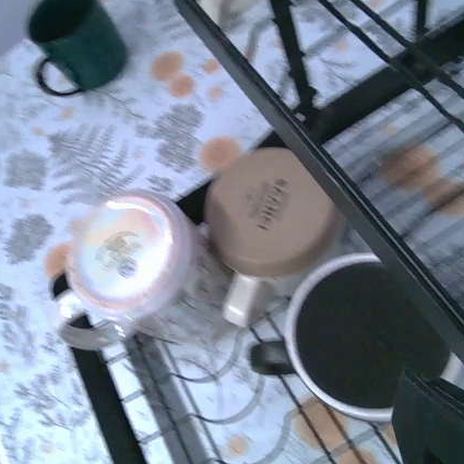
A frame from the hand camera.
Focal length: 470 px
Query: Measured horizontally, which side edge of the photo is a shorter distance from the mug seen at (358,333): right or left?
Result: right
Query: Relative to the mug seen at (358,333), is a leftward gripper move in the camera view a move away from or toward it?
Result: away from
